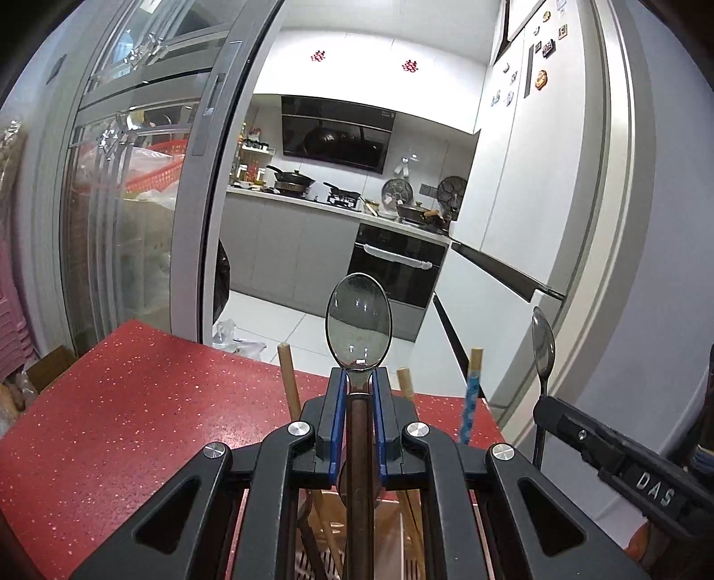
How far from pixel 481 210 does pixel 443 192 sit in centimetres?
129.1

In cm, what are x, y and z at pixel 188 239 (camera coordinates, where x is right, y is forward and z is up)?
(-28.9, 39.0, 11.1)

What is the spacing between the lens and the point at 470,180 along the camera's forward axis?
1.13 m

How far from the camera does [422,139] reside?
6.297 ft

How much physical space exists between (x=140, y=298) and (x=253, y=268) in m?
1.42

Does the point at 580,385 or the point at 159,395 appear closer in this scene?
the point at 159,395

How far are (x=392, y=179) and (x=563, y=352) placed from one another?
2.03 m

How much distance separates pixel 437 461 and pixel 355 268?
179.3 cm

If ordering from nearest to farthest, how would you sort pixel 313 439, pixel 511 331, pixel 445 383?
pixel 313 439 < pixel 511 331 < pixel 445 383

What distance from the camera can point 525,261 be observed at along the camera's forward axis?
0.53 m

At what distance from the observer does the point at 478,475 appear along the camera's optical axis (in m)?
0.06

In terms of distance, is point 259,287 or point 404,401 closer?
point 404,401

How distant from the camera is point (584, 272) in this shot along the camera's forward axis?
33.0 cm

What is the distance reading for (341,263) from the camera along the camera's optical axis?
1833 mm

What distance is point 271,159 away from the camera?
6.800 ft

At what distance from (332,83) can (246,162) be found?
3.232ft

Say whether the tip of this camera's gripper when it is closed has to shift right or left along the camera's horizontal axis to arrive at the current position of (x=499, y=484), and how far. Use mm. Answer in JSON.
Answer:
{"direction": "right", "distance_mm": 36}

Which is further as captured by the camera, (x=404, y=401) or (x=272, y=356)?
(x=272, y=356)

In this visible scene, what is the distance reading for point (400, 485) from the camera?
0.07 meters

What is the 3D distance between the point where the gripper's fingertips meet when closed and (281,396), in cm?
31.2

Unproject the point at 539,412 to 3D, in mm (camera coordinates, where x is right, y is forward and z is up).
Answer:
(104, 126, -62)

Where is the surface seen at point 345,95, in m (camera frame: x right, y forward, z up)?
(-0.104, 1.526, 1.479)

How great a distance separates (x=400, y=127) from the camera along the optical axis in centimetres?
189.6

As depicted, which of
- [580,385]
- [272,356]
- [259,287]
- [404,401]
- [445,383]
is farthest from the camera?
[259,287]

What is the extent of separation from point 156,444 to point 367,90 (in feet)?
6.94

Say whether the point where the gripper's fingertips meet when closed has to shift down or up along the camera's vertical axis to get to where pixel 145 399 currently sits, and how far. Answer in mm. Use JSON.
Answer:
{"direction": "down", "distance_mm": 99}

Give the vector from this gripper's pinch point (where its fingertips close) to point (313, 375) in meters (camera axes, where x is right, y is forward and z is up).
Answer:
(-0.081, 0.339, -0.090)
